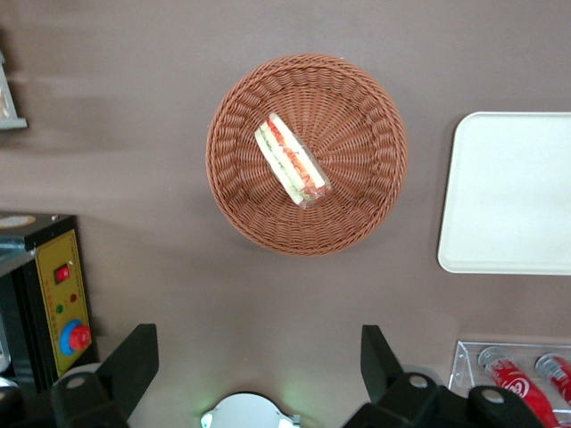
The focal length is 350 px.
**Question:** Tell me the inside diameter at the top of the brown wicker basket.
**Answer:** 273 mm

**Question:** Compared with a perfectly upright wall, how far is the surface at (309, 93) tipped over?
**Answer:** 84°

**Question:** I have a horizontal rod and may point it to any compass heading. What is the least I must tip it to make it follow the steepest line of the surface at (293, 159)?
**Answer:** 42°

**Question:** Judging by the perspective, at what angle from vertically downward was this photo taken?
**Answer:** 16°

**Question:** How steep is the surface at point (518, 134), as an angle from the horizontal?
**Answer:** 0°

